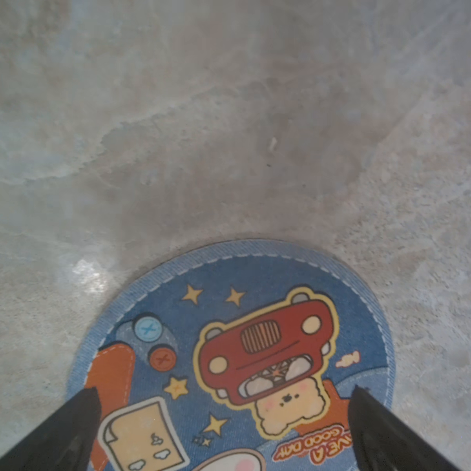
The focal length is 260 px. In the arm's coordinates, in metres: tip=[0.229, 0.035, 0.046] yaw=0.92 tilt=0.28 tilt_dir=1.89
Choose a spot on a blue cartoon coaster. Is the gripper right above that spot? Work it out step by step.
Blue cartoon coaster: pixel (237, 358)
Spot straight below the gripper: (216, 329)
Gap right in the image ~ 0.011 m
Gap up in the image ~ -0.017 m
Image right, in the arm's axes = (cos(yaw), sin(yaw)) = (cos(0.92), sin(0.92)) = (0.606, 0.796)
Image up, in the arm's axes = (-sin(yaw), cos(yaw)) = (-0.796, 0.606)
Move = gap right * image right + gap up * image up = 0.011 * (0.606, 0.796) + (-0.017) * (-0.796, 0.606) = (0.020, -0.002) m
Target = tip + move = (0.229, 0.035) + (0.020, -0.002) = (0.249, 0.033) m
Distance to move = sqrt(0.020**2 + (-0.002)**2) = 0.02010 m
Lined up (within 0.02 m)? 0.02010 >= 0.02, so no
